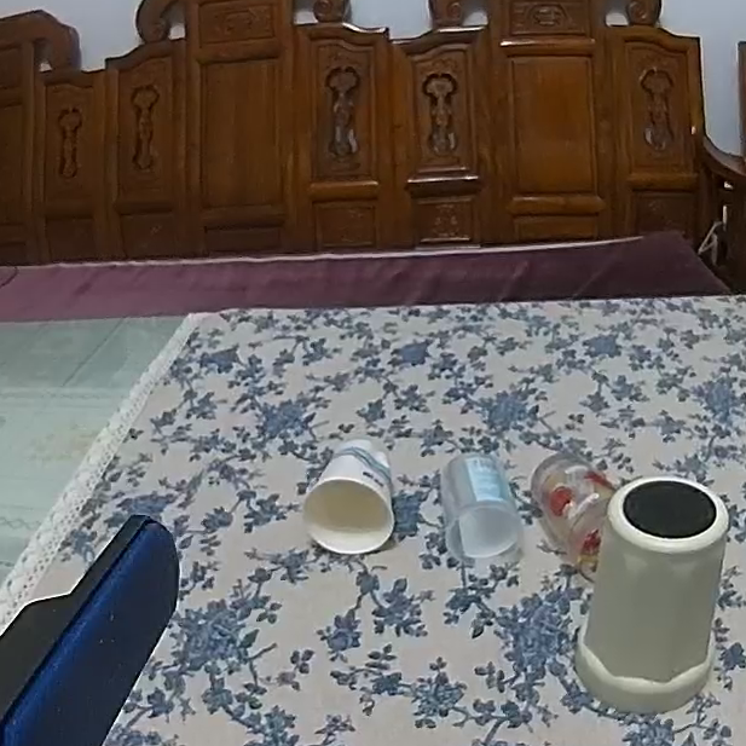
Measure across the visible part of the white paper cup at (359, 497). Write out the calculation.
Physical size ≈ 6.6 cm
Edges: (306, 497), (391, 497)
Size in the image = 391 − 306 = 85 px
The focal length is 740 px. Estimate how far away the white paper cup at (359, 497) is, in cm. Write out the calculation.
Depth = focal length × physical size / size in the image = 740 × 6.6 / 85 = 57.5 cm
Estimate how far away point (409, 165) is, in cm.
163.8
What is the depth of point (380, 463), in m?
0.600
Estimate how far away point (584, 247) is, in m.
1.591
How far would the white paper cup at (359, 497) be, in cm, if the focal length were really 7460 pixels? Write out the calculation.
Depth = focal length × physical size / size in the image = 7460 × 6.6 / 85 = 579.2 cm
